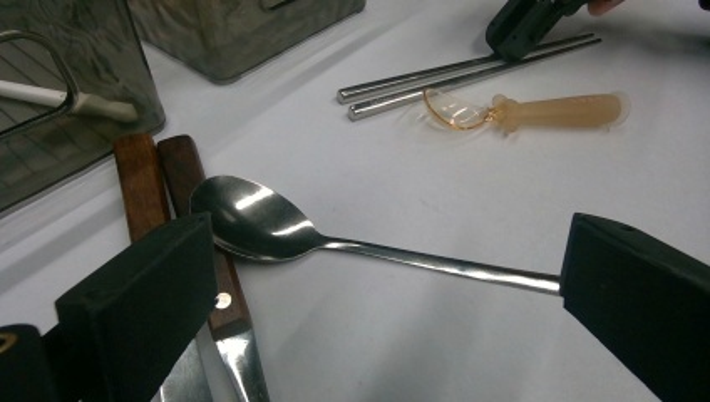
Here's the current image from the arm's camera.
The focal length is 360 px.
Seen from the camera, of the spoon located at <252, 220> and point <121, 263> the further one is the spoon located at <252, 220>.
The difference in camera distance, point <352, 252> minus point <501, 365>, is 2.2 cm.
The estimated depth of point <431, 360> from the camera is 12.9 cm.
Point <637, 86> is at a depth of 25.9 cm.
